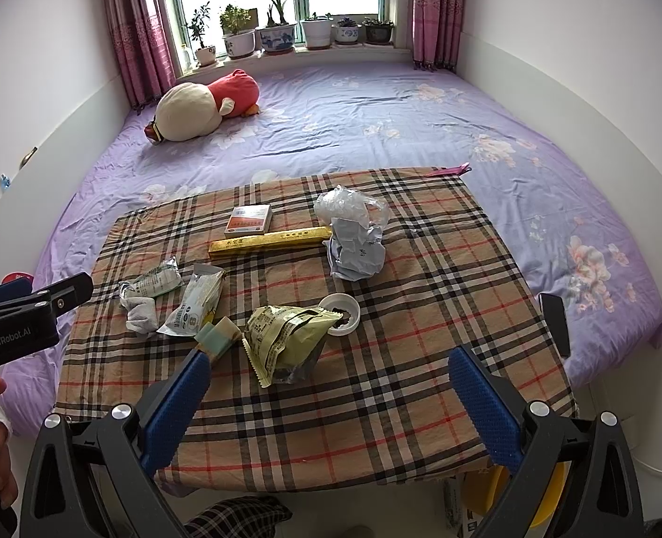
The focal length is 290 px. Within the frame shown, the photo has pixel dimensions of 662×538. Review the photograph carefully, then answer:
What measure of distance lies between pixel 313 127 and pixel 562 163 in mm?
1025

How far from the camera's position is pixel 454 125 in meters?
1.046

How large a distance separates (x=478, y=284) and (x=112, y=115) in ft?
5.919

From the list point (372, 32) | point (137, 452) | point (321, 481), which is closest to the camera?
point (137, 452)

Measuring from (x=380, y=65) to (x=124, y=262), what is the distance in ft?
5.987

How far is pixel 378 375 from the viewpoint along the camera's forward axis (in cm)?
23.2

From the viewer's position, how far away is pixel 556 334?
481mm

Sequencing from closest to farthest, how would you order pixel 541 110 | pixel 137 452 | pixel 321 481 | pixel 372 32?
pixel 137 452
pixel 321 481
pixel 541 110
pixel 372 32

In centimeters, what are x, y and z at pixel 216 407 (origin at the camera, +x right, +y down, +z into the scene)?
(-10.0, 12.1, 21.7)

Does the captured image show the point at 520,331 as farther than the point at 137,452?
Yes

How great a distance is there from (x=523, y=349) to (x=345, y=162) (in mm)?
766

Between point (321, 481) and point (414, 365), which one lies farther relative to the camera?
point (414, 365)

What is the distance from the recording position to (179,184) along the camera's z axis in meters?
0.842

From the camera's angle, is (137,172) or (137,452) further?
(137,172)

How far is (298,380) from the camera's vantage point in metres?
0.221

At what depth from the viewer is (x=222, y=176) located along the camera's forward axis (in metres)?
0.852

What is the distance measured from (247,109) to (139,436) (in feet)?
4.416

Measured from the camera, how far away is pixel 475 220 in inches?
13.46

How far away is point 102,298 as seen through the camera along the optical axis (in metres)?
0.295

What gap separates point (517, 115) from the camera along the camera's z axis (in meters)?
1.078

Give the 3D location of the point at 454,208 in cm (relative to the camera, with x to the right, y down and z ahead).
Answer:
(16.5, -8.1, 35.7)

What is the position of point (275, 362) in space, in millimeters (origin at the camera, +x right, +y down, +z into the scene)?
(-42, 71, 208)

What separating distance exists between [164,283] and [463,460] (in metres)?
0.352
